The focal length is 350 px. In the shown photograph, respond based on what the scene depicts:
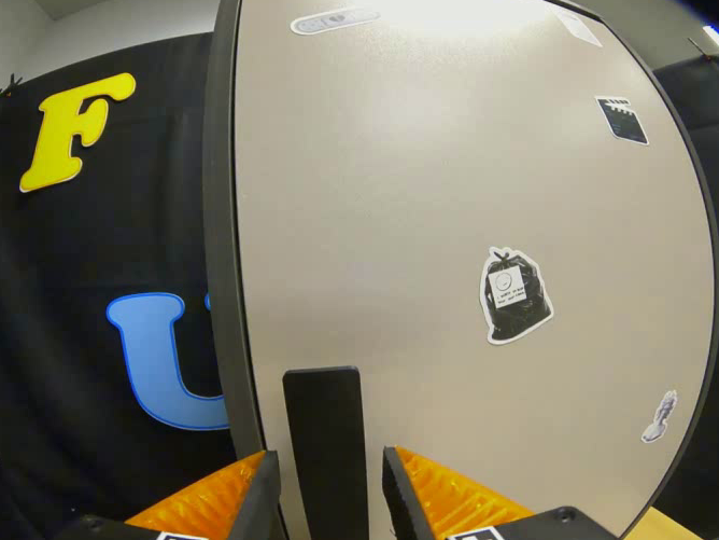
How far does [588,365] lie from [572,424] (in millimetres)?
41

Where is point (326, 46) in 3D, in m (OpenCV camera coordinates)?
(-0.014, -0.141, 0.156)

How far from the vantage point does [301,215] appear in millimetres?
150

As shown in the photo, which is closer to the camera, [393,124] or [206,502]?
[206,502]

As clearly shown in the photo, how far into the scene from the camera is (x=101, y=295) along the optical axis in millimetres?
511

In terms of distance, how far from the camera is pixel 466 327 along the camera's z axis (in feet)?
0.515

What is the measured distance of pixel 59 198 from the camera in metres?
0.494

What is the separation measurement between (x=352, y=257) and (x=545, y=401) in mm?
134

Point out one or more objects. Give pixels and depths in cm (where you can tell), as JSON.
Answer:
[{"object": "shoe cabinet door", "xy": [451, 224], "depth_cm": 15.8}, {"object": "black upright handle", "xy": [327, 460]}]

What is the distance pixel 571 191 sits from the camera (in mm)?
165

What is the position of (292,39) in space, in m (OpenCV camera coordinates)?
(-0.033, -0.149, 0.154)

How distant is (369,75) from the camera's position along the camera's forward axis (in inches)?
6.19

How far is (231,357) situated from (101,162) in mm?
649

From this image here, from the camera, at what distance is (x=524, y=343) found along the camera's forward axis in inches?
6.30

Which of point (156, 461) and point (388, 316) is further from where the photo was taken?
point (156, 461)

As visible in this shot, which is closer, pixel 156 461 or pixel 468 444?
pixel 468 444

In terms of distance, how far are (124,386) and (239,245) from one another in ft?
1.876

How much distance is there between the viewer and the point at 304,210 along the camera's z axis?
0.150m
